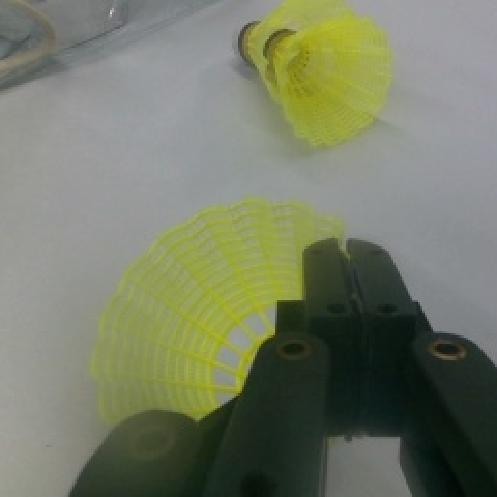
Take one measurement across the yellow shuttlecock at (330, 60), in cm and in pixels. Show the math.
Actual size ~ 6.3 cm
Edges: (274, 99), (378, 27)
Size in pixels = sqrt((378 - 274)**2 + (99 - 27)**2) = 126 px
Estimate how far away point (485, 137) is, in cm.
24.0
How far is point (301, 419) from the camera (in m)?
0.058
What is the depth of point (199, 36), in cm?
32.3
